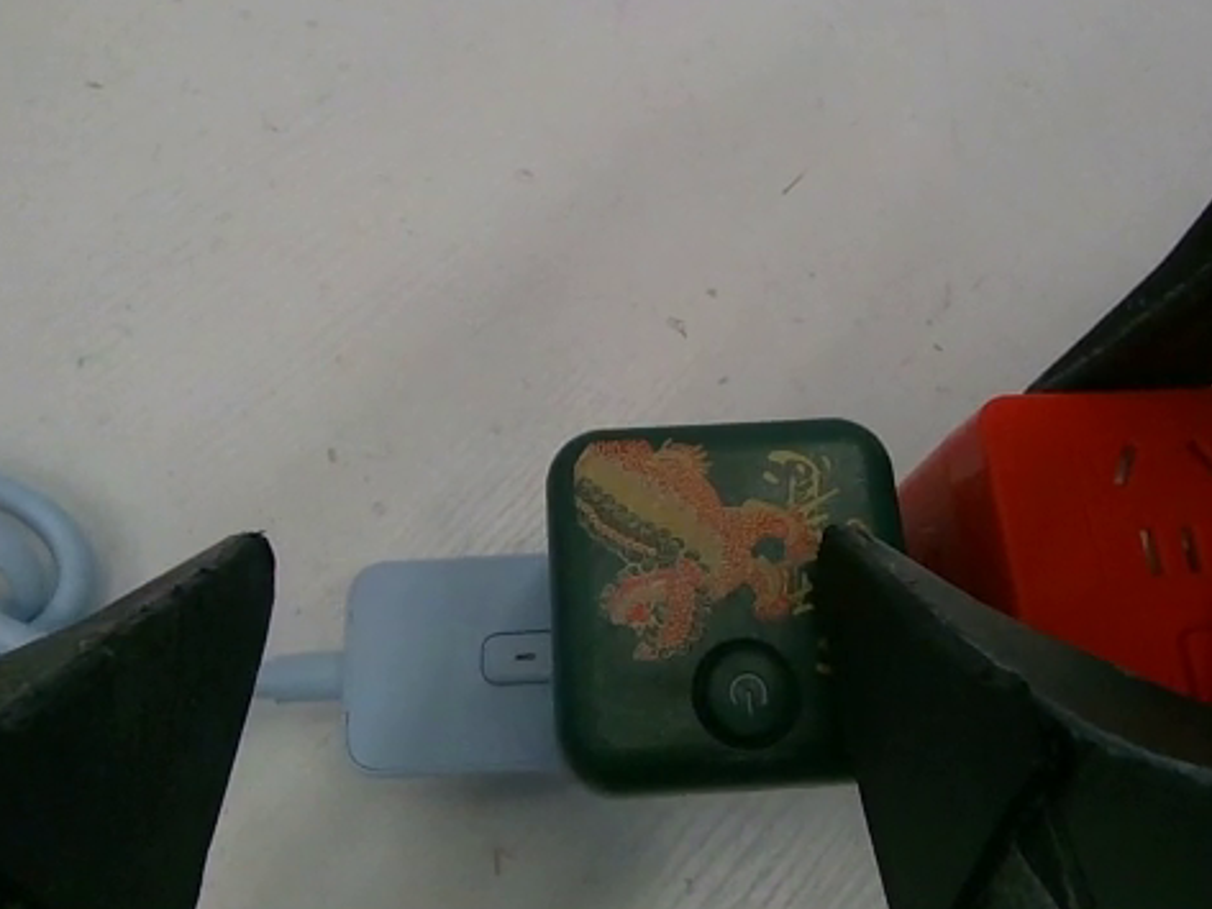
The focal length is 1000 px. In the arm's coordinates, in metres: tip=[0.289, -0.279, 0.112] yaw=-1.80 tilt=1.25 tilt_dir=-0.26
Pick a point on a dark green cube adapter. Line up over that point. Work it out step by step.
Dark green cube adapter: at (685, 528)
Spot straight below the gripper: (545, 563)
Offset right in the image ≈ 0.022 m
Offset up in the image ≈ 0.005 m
Image right, in the arm's axes = (cos(yaw), sin(yaw)) = (cos(-1.80), sin(-1.80)) = (-0.227, -0.974)
Image up, in the arm's axes = (-sin(yaw), cos(yaw)) = (0.974, -0.227)
Move = offset right * image right + offset up * image up = 0.022 * (-0.227, -0.974) + 0.005 * (0.974, -0.227) = (0.000, -0.023) m
New position = tip + move = (0.289, -0.279) + (0.000, -0.023) = (0.289, -0.302) m
Distance to move = sqrt(0.000^2 + (-0.023)^2) = 0.023 m
Lined up to begin with (within 0.02 m)? 0.023 >= 0.02, so no
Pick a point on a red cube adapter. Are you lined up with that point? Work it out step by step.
Red cube adapter: at (1177, 533)
Spot straight below the gripper: (545, 563)
Offset right in the image ≈ 0.099 m
Offset up in the image ≈ 0.003 m
Image right, in the arm's axes = (cos(yaw), sin(yaw)) = (cos(-1.80), sin(-1.80)) = (-0.227, -0.974)
Image up, in the arm's axes = (-sin(yaw), cos(yaw)) = (0.974, -0.227)
Move = offset right * image right + offset up * image up = 0.099 * (-0.227, -0.974) + 0.003 * (0.974, -0.227) = (-0.020, -0.097) m
New position = tip + move = (0.289, -0.279) + (-0.020, -0.097) = (0.269, -0.376) m
Distance to move = sqrt((-0.020)^2 + (-0.097)^2) = 0.099 m
Lined up (within 0.02 m)? 0.099 >= 0.02, so no
